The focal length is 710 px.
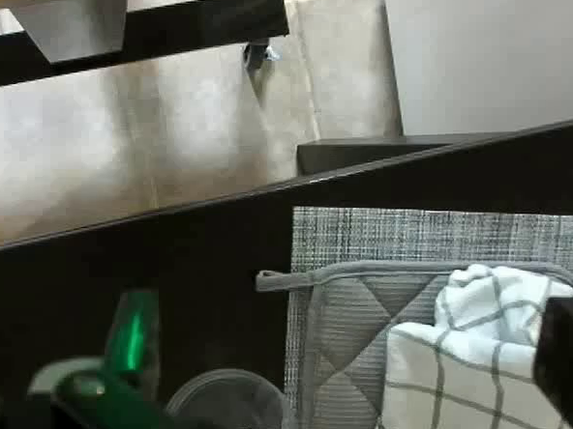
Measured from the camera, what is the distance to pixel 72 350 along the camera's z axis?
45.7 cm

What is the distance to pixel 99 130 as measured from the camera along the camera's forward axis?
3.915ft

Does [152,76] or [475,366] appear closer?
[475,366]

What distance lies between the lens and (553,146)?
1.763 ft

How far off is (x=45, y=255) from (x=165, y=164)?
2.593ft

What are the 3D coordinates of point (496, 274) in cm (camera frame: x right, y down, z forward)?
(13.8, 4.1, 49.1)

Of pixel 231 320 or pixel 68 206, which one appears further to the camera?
pixel 68 206

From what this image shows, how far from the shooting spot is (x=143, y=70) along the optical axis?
3.960ft

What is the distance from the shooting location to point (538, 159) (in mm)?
535

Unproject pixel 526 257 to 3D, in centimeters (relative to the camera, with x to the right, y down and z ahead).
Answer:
(16.8, 3.1, 52.5)

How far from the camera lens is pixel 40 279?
448mm

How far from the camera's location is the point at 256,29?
1144 mm

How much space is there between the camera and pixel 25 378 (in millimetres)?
452

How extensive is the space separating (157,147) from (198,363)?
791 mm

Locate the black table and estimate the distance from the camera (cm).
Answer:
(206, 276), 47.5 cm

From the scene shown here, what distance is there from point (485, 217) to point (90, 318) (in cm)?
28.1

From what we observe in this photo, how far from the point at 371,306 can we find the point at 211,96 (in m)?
0.81
